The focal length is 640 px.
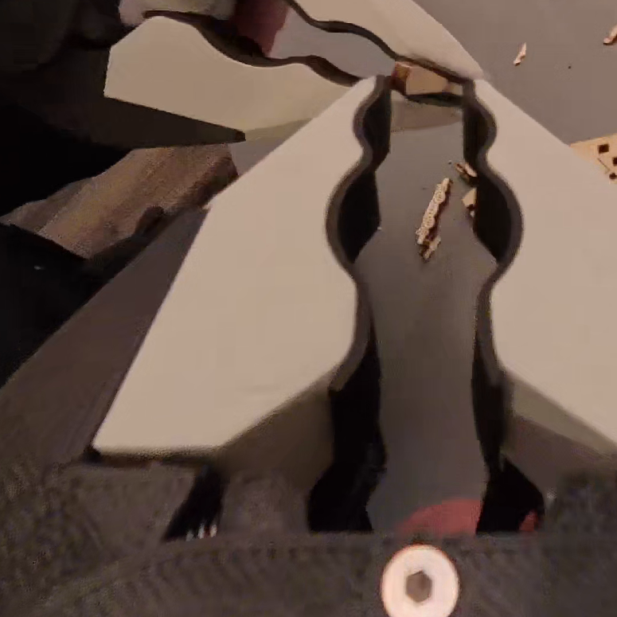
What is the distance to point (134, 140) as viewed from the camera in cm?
18.1

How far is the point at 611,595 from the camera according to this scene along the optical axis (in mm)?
53

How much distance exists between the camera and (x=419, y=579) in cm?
5.8

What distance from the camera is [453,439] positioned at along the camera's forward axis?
9.41 inches

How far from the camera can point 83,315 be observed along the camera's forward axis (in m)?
0.086

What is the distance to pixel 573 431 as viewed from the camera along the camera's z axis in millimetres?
67

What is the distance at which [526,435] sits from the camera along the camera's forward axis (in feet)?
0.242
